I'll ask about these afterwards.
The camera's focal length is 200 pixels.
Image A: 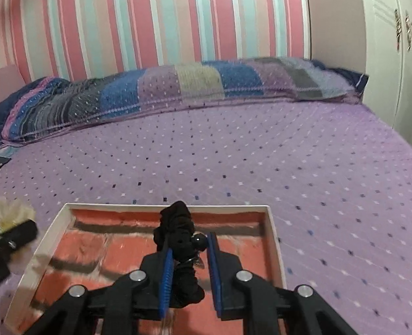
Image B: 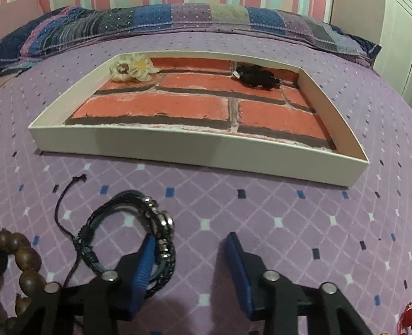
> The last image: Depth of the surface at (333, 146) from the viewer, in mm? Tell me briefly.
About 198 millimetres from the camera.
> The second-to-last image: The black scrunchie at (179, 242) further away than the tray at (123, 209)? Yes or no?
no
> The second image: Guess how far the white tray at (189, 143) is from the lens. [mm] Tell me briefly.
The depth is 150 millimetres.
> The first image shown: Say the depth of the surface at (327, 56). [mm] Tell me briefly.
Somewhere near 1049 millimetres.
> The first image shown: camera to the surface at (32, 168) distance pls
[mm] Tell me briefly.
That's 487 millimetres.
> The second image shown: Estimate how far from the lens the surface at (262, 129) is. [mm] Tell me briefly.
Approximately 209 millimetres.
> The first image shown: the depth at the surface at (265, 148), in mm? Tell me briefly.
Its depth is about 471 millimetres.
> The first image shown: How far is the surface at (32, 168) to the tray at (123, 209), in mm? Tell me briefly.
About 492 millimetres, straight-line.
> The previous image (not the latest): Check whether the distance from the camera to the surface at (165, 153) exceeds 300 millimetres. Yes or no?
yes
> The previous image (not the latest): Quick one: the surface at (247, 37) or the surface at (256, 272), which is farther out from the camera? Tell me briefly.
The surface at (247, 37) is farther.
